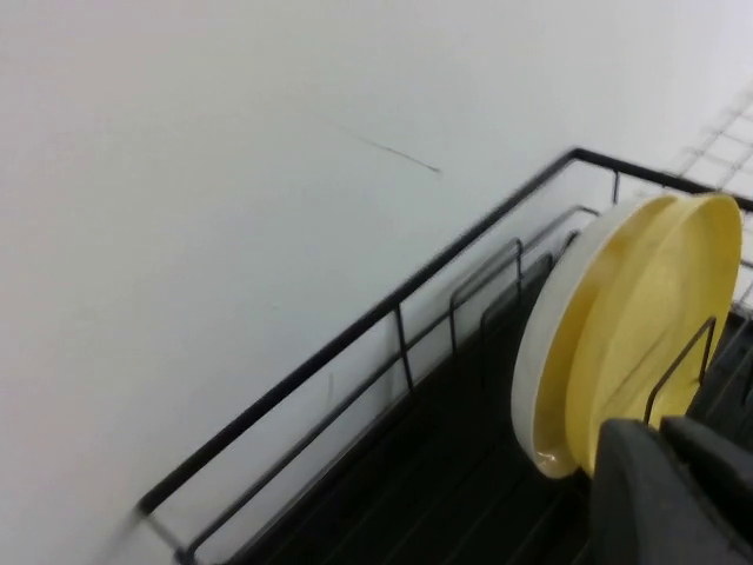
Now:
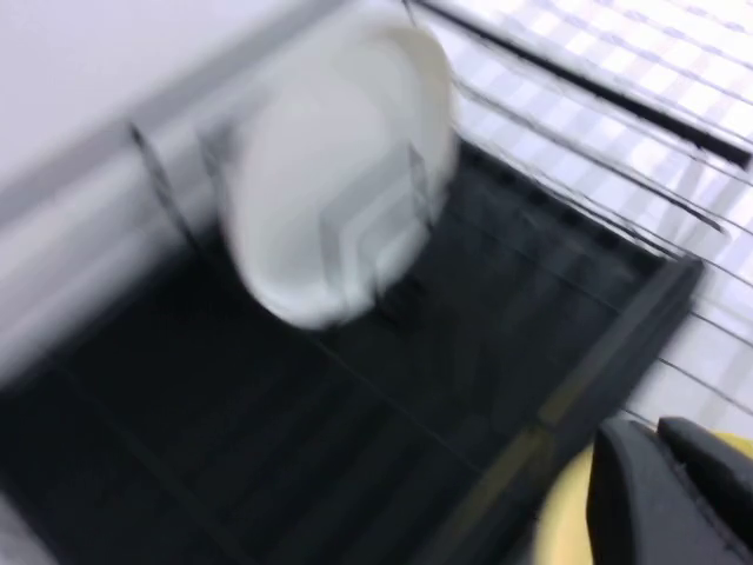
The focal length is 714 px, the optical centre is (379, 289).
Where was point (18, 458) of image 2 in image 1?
out of view
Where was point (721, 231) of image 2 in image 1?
out of view
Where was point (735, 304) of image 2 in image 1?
out of view
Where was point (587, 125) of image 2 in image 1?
out of view
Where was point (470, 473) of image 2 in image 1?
out of view
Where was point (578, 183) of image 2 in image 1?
out of view
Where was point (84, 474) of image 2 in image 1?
out of view
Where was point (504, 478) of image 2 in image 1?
out of view
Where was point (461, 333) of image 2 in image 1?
hidden
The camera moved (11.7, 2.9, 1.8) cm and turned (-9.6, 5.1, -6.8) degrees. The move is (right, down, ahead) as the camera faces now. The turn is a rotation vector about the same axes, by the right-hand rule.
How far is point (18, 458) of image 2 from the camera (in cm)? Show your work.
Match in image 1: out of view, so can't triangulate
Depth by eye ≈ 46.0 cm
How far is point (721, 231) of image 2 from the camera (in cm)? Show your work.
Match in image 1: out of view, so can't triangulate
Depth by eye ≈ 58.3 cm
